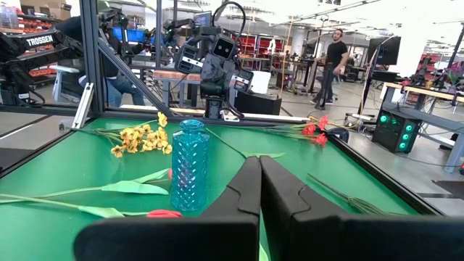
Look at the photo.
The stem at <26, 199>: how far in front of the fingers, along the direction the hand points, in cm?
17.6 centimetres.
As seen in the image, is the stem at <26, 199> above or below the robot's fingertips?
Below.
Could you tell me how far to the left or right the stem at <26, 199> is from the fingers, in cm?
Left: 29.8 centimetres.
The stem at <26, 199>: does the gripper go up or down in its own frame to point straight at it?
Down.
